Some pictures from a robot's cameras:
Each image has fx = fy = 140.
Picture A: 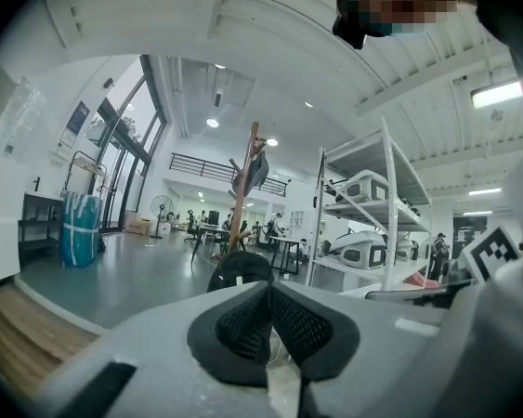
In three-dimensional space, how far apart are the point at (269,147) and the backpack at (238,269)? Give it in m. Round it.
Estimated: 6.4 meters.
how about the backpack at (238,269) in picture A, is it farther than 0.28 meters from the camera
yes
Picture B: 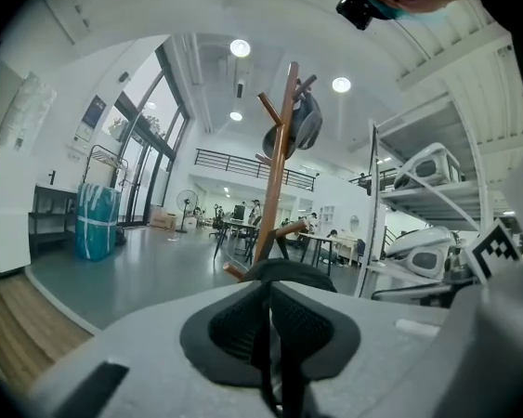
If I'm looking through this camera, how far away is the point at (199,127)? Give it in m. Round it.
It's about 5.4 meters away.
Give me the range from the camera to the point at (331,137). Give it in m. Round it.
It's about 4.9 meters away.
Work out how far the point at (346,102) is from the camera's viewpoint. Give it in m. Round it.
I'd say 3.2 meters.
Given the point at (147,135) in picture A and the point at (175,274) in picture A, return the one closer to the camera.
The point at (175,274) in picture A, by the look of it.
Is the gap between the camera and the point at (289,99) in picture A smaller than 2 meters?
no
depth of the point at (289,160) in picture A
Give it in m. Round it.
I'd say 6.7 meters.
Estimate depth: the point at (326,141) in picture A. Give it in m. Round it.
That's 4.9 meters.
